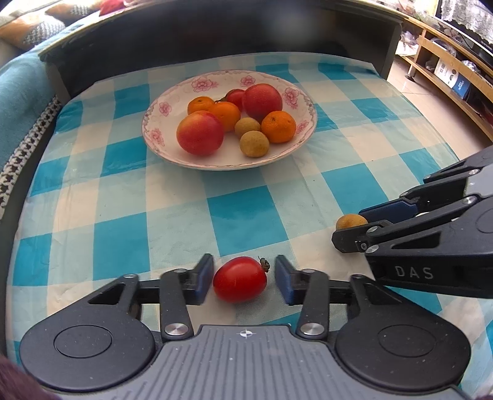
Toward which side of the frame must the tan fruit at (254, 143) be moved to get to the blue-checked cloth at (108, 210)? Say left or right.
left
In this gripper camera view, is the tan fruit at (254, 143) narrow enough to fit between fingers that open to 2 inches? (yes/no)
yes
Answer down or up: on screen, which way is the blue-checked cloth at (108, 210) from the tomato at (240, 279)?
up
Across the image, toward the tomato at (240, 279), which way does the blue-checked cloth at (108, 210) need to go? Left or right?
right
